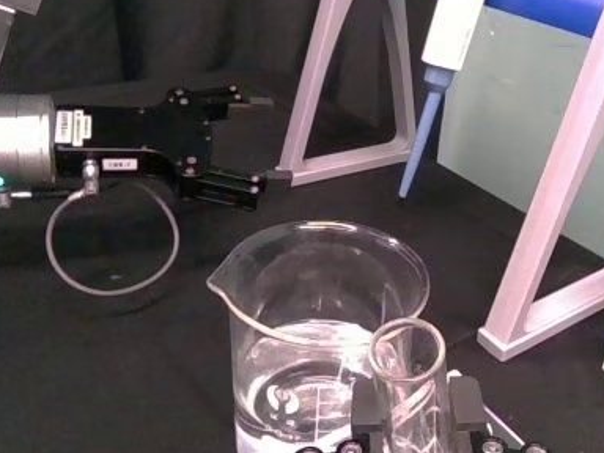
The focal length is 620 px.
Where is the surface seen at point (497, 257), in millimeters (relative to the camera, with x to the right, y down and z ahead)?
(165, 26, 509)

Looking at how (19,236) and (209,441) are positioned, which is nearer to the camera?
(209,441)

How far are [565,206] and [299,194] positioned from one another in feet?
0.934

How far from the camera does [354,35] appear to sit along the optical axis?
91.7cm

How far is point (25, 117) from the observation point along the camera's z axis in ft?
1.271

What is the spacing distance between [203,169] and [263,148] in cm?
27.6

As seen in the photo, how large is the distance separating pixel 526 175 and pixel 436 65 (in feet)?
1.896

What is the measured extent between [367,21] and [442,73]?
1.781ft

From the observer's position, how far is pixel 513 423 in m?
0.362

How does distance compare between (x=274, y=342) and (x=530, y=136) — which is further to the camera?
(x=530, y=136)

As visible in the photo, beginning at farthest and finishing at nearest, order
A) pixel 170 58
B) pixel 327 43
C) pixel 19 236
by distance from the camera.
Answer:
pixel 170 58, pixel 327 43, pixel 19 236

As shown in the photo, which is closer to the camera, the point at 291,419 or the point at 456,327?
the point at 291,419

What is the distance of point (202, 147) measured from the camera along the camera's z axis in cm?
41.8

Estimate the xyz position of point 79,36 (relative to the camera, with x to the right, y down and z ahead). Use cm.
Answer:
(-26.9, -23.2, 77.6)

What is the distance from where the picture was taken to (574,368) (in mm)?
399

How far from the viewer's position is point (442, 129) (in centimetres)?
105.3

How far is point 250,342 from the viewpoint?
25.9 cm

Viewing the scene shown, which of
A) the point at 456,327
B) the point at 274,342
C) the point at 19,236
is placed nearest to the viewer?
the point at 274,342

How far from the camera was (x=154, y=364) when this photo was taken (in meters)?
0.398

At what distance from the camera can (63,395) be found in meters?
0.377

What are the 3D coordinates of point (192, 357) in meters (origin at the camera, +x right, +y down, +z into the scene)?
(-0.068, 0.083, 0.404)

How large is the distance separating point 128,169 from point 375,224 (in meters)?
0.227

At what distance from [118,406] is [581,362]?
0.966 ft
